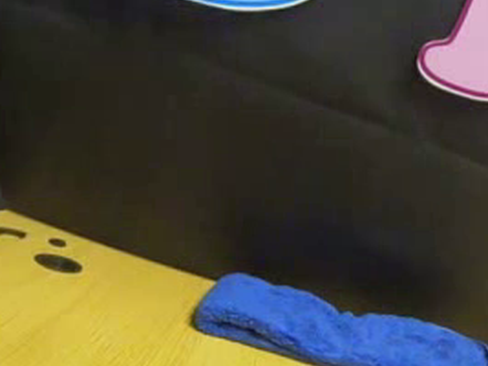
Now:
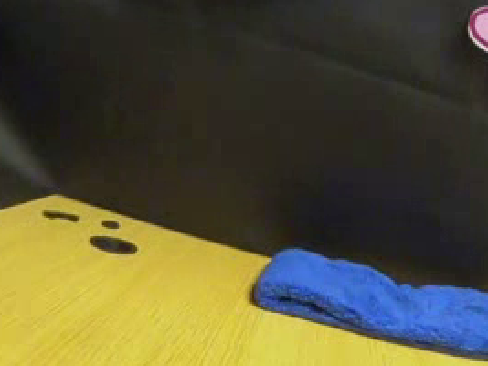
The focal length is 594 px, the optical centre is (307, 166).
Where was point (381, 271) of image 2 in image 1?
[323, 299]
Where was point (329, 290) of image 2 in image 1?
[270, 316]
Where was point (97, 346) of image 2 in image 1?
[33, 364]
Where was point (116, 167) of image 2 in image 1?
[63, 186]
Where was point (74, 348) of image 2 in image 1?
[10, 365]
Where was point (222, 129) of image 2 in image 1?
[168, 152]
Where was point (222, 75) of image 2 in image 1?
[171, 99]
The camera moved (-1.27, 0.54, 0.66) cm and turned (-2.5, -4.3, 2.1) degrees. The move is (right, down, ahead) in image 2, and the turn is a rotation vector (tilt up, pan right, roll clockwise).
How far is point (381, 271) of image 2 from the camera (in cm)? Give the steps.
Same point in image 1: (323, 299)
Lens distortion: too large to triangulate
Depth ≈ 76.9 cm
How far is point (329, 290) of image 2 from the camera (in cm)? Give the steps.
Same point in image 1: (270, 316)
Lens distortion: too large to triangulate
Depth ≈ 63.6 cm
